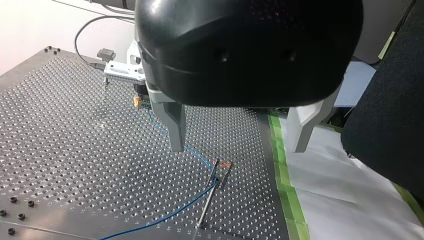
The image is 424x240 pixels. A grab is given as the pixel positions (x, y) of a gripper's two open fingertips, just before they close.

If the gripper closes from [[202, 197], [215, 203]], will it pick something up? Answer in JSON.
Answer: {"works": true}

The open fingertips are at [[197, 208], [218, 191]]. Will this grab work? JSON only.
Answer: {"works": true}

